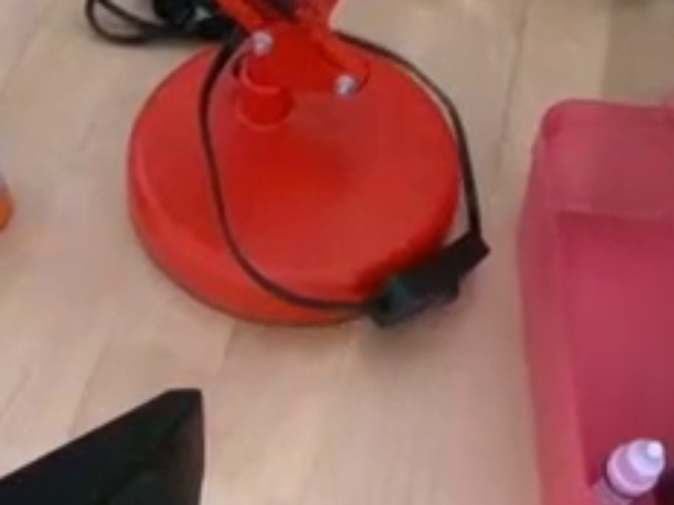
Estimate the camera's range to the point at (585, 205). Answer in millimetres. 442
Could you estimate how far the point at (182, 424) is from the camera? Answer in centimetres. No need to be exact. 10
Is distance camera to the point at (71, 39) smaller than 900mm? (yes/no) yes
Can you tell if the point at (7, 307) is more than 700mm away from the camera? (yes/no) no
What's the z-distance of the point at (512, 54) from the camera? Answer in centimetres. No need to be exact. 50
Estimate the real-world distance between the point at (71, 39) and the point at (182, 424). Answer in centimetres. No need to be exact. 41
